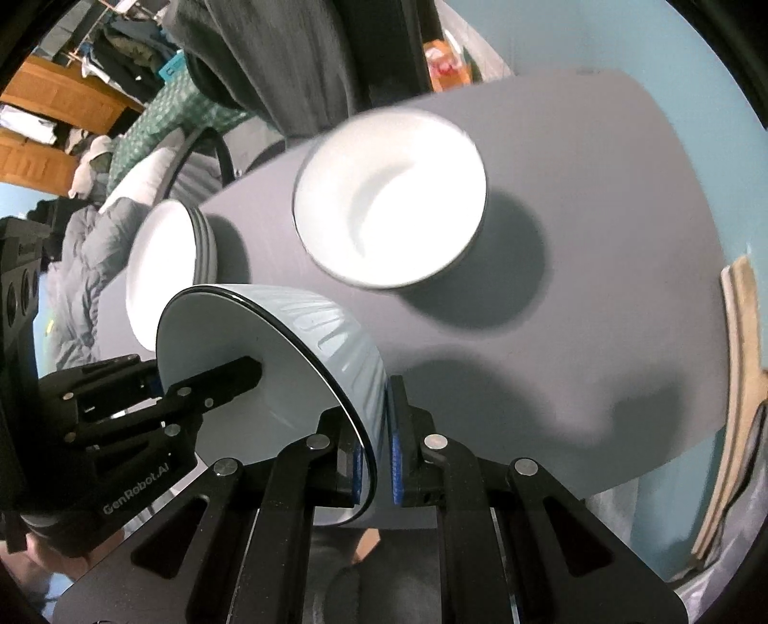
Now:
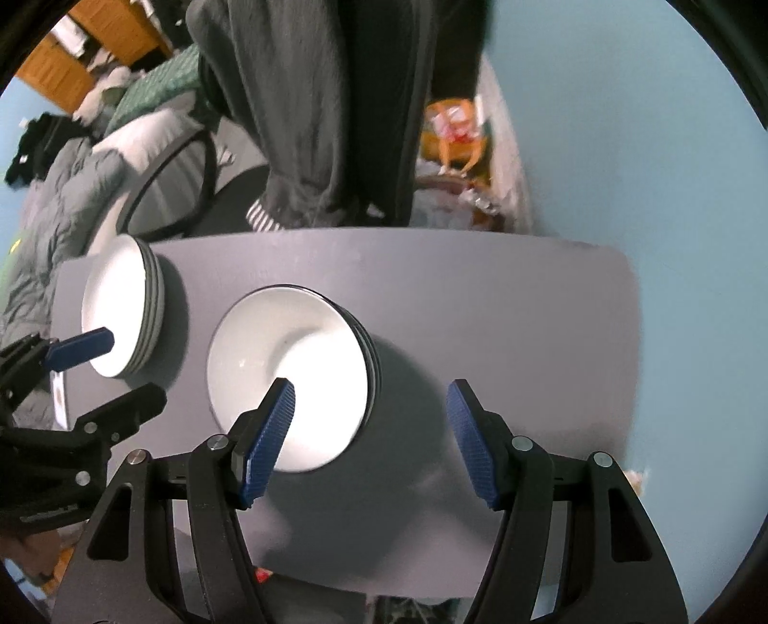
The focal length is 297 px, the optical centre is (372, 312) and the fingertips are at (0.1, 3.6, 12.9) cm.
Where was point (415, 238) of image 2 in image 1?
[443, 100]
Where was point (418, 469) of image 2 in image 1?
[528, 302]
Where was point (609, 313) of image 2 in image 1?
[636, 118]
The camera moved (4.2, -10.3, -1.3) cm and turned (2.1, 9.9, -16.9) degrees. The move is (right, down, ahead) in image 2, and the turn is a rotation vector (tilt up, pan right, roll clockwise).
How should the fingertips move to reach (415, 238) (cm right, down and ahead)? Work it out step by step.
Match in image 1: (443, 100)
Lens distortion: too large to triangulate
Depth by eye ≈ 25.5 cm
Right of the camera ≈ 3.8 cm
Down from the camera ≈ -6.6 cm
From the fingertips = (right, down, depth) − fingertips = (3.8, -6.6, 25.5) − (0.1, 3.6, 12.9) = (3.7, -10.2, 12.6) cm
Would the fingertips close on that exact spot? no
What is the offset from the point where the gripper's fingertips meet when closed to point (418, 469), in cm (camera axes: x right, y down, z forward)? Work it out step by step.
Match in image 1: (528, 302)
Lens distortion: too large to triangulate
Depth by eye ≈ 22.9 cm
Right of the camera ≈ 3.9 cm
Down from the camera ≈ 13.6 cm
From the fingertips = (right, down, depth) − fingertips = (3.9, 13.6, 22.9) − (0.1, 3.6, 12.9) = (3.8, 10.0, 10.0) cm
Would the fingertips close on that exact spot? no
